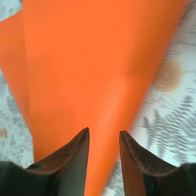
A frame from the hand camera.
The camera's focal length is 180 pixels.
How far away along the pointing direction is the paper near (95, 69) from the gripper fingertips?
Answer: 10.0 cm
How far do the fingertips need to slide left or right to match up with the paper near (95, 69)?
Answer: left by 1.1 cm
